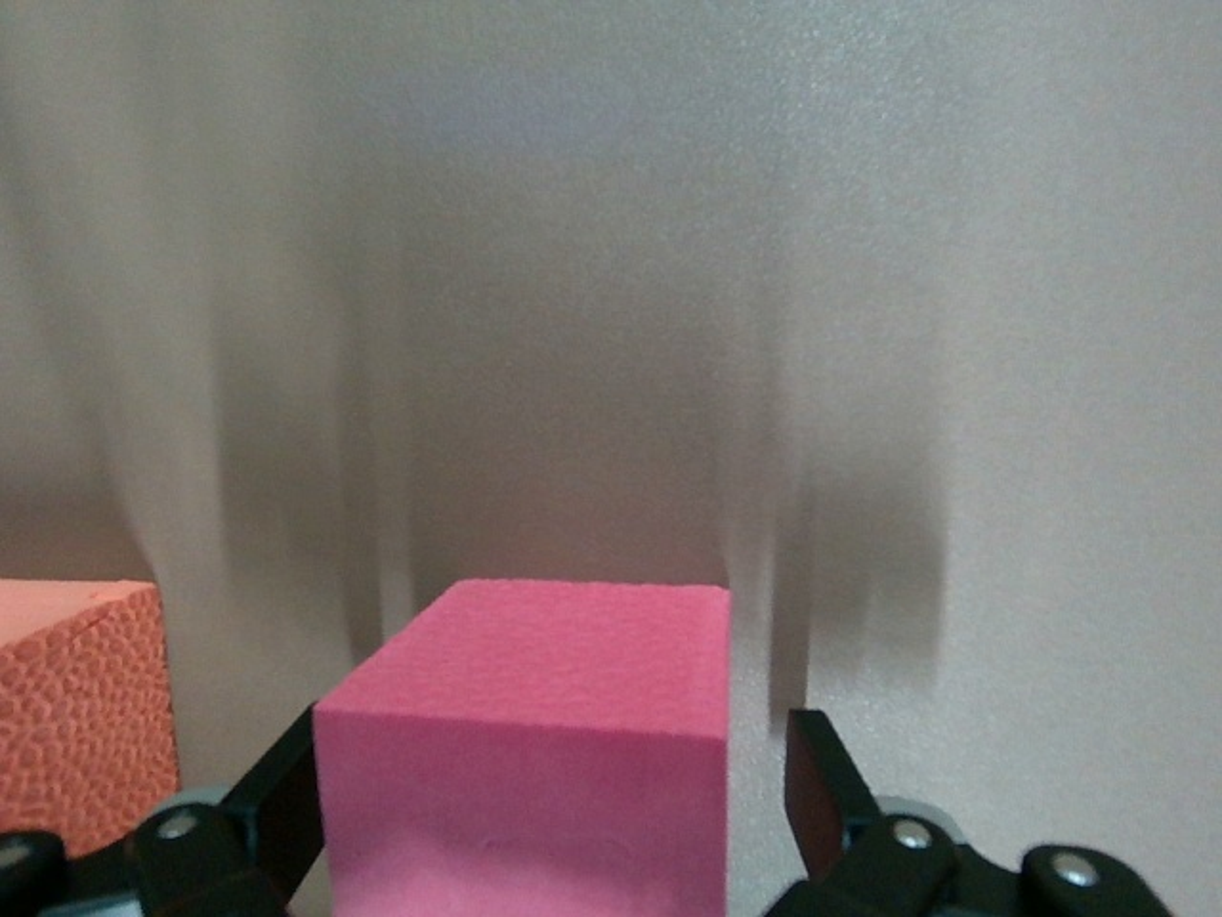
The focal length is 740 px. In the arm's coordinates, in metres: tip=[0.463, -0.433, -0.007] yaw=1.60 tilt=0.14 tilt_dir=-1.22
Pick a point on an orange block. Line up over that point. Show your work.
Orange block: at (86, 721)
Going straight down, the gripper lands at: (572, 742)
Offset right in the picture: about -0.099 m
Offset up in the picture: about 0.012 m
Picture right, in the arm's axes = (cos(yaw), sin(yaw)) = (cos(1.60), sin(1.60)) = (-0.029, 1.000)
Picture up, in the arm's axes = (-sin(yaw), cos(yaw)) = (-1.000, -0.029)
Move = offset right * picture right + offset up * picture up = -0.099 * (-0.029, 1.000) + 0.012 * (-1.000, -0.029) = (-0.009, -0.099) m
Target = tip + move = (0.463, -0.433) + (-0.009, -0.099) = (0.454, -0.532) m
Length of the move = sqrt((-0.009)^2 + (-0.099)^2) = 0.099 m
Lined up before the move (within 0.02 m)? 0.099 >= 0.02, so no
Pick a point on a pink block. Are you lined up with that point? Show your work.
Pink block: at (524, 753)
Going straight down, the gripper lands at: (572, 742)
Offset right in the picture: about 0.007 m, ignoring height (the point only appears left of the landing spot because of the viewpoint)
Offset up in the picture: about 0.031 m
Picture right, in the arm's axes = (cos(yaw), sin(yaw)) = (cos(1.60), sin(1.60)) = (-0.029, 1.000)
Picture up, in the arm's axes = (-sin(yaw), cos(yaw)) = (-1.000, -0.029)
Move = offset right * picture right + offset up * picture up = 0.007 * (-0.029, 1.000) + 0.031 * (-1.000, -0.029) = (-0.031, 0.006) m
Target = tip + move = (0.463, -0.433) + (-0.031, 0.006) = (0.432, -0.427) m
Length of the move = sqrt((-0.031)^2 + 0.006^2) = 0.032 m
Lined up (within 0.02 m)? 0.032 >= 0.02, so no
